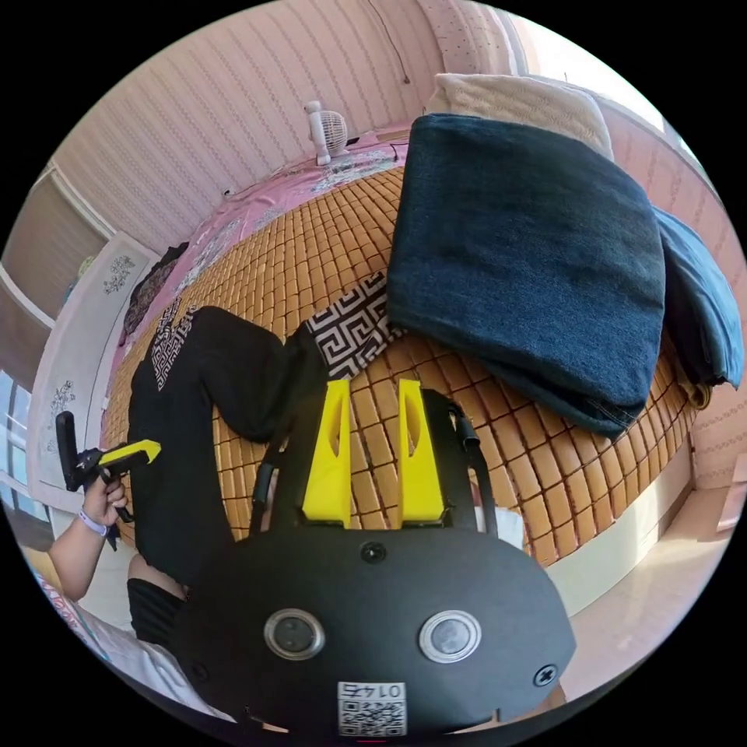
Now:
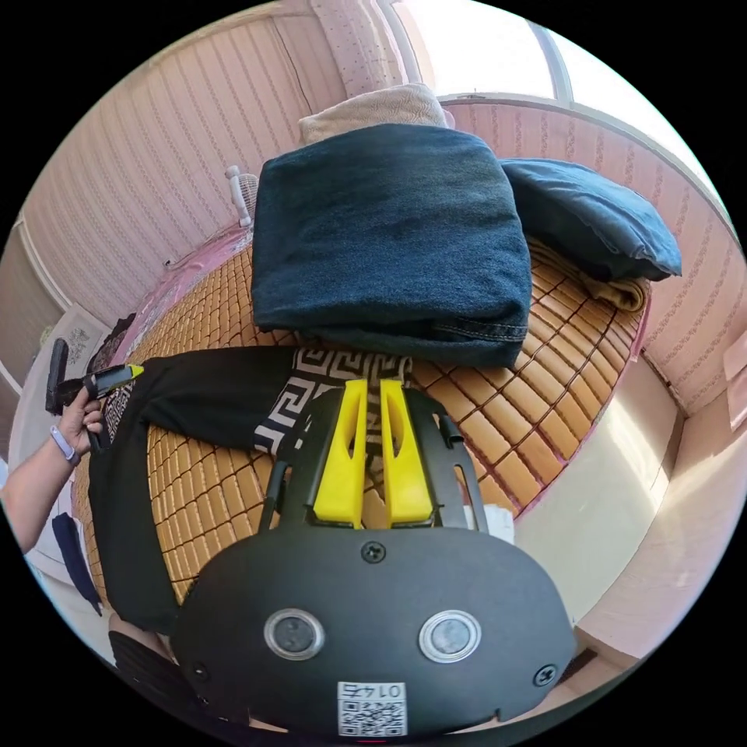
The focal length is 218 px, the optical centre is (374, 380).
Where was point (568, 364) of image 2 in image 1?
[644, 444]
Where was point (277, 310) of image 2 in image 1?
[437, 320]
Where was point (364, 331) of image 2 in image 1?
[531, 382]
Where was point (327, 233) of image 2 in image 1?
[503, 242]
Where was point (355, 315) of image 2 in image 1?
[533, 369]
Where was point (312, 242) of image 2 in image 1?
[484, 246]
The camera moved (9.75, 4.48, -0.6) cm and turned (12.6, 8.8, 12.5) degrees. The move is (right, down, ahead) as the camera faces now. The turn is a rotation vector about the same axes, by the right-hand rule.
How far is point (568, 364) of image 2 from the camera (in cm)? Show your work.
Same point in image 1: (644, 444)
Lens distortion: too large to triangulate
Estimated depth ≈ 13.9 cm
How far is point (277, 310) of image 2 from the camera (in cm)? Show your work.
Same point in image 1: (437, 320)
Lens distortion: too large to triangulate
Estimated depth ≈ 16.4 cm
